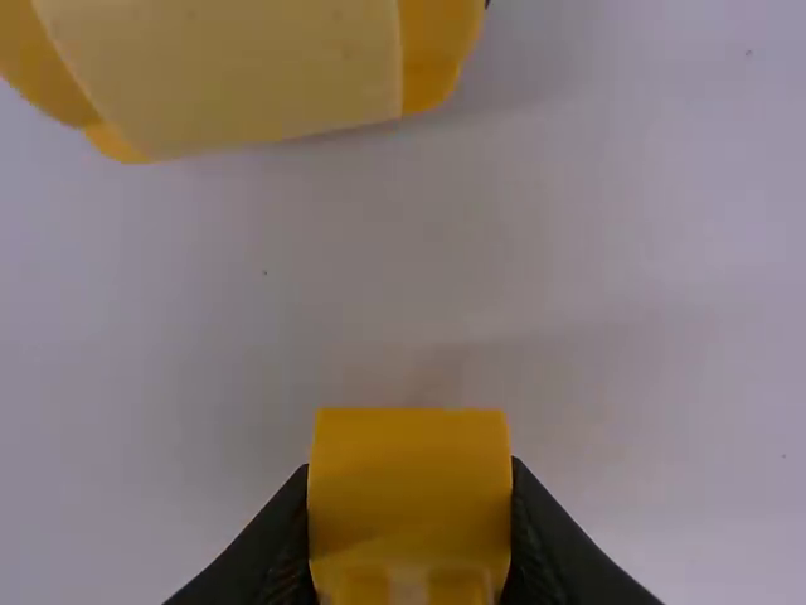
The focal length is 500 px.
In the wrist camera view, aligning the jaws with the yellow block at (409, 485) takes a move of 0 mm to the right and 12 mm up.
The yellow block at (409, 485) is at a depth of 80 mm.
